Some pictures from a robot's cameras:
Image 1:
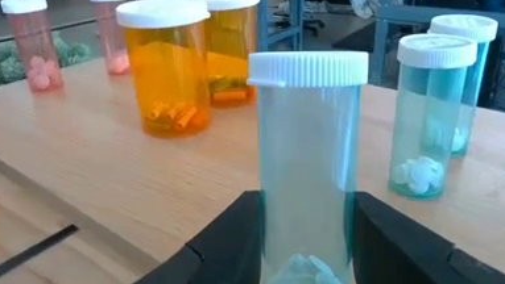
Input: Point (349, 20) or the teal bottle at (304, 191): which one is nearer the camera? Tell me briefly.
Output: the teal bottle at (304, 191)
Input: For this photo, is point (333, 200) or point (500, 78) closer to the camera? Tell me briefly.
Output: Point (333, 200) is the nearer one.
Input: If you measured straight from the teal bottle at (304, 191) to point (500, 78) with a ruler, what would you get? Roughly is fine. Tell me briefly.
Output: Approximately 338 cm.
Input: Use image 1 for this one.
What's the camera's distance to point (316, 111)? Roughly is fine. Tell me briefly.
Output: About 9 cm from the camera.
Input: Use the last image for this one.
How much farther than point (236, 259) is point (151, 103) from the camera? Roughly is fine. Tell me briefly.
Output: Point (151, 103) sits 16 cm further back.
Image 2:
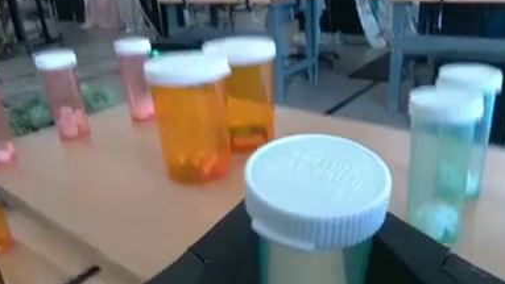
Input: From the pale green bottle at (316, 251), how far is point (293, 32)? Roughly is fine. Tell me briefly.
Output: Approximately 395 cm.
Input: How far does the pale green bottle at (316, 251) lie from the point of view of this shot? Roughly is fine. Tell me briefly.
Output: The depth is 8 cm.
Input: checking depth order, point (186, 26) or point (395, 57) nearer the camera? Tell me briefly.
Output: Point (395, 57).
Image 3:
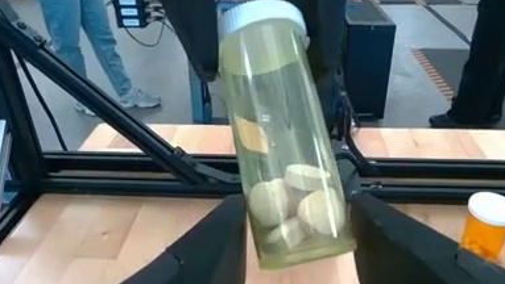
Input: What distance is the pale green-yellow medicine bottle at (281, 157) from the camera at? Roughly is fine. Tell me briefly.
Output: Roughly 10 cm from the viewpoint.
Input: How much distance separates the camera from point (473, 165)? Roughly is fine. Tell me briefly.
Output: The depth is 55 cm.
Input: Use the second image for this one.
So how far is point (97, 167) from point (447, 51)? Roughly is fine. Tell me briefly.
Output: Close to 307 cm.
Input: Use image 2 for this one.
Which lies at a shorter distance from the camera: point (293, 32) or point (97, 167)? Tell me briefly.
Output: The closer one is point (97, 167).
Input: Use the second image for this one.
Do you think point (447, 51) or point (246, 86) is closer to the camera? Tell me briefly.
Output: Closer: point (246, 86)
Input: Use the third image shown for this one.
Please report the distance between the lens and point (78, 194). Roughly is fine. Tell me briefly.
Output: Depth: 56 cm.
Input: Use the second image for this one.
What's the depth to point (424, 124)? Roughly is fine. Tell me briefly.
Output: It's 16 cm away.
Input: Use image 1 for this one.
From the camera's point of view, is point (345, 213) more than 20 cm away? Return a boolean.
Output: False
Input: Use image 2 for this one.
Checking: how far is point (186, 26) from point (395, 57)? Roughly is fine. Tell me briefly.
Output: Close to 181 cm.
